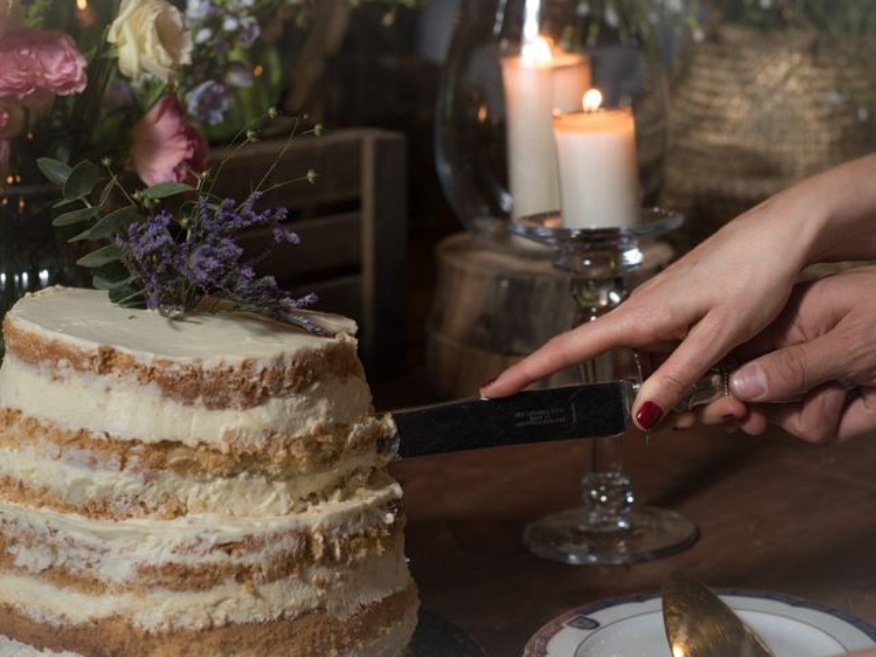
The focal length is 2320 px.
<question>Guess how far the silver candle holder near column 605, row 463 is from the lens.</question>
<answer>1.44 m</answer>
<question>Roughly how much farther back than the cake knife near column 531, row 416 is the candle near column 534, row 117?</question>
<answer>0.37 m</answer>
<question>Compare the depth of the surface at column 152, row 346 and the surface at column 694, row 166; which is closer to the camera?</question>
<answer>The surface at column 152, row 346</answer>
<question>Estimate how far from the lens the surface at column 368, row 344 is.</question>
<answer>1.78 m</answer>
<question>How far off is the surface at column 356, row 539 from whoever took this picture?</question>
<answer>1.09 m</answer>
